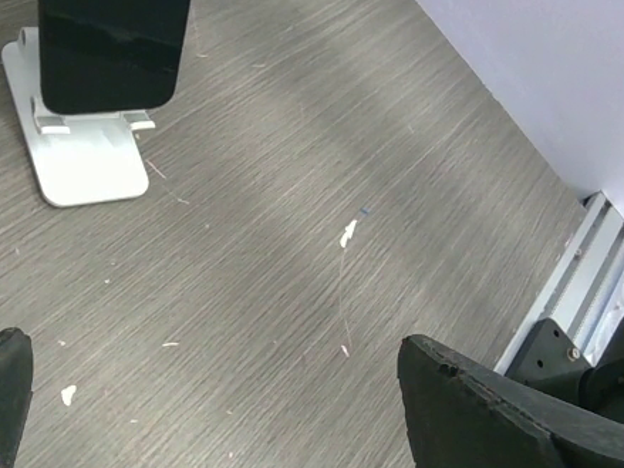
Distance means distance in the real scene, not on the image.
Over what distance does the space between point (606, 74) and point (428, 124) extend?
0.188 metres

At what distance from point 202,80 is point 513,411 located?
1.268 feet

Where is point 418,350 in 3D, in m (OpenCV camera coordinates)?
(0.023, 0.026, 0.138)

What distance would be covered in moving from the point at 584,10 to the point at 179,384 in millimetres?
511

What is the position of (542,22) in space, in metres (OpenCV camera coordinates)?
(0.216, -0.201, 0.634)

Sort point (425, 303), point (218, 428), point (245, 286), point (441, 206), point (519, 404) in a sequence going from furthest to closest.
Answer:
1. point (441, 206)
2. point (425, 303)
3. point (245, 286)
4. point (218, 428)
5. point (519, 404)

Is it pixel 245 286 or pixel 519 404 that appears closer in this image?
pixel 519 404

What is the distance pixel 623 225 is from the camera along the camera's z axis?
69.0cm

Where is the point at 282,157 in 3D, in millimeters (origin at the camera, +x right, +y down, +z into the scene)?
(-23, -55, 454)

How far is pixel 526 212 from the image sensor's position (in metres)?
0.602

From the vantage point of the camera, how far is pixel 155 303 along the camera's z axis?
0.348 meters

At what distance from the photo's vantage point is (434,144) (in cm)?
56.4

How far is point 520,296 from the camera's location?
54.6 cm

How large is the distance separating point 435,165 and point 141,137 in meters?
0.269

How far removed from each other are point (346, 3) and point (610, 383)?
0.383 meters

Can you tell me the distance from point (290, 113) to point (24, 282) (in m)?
0.247

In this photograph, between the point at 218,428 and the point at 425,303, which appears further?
the point at 425,303

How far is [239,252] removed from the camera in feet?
1.304

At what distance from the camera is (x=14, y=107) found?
348mm

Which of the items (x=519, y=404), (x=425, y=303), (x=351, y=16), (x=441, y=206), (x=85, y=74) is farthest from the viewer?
(x=351, y=16)

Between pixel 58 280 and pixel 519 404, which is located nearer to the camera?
pixel 519 404

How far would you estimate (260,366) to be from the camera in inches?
14.60

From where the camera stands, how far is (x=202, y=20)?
1.530ft
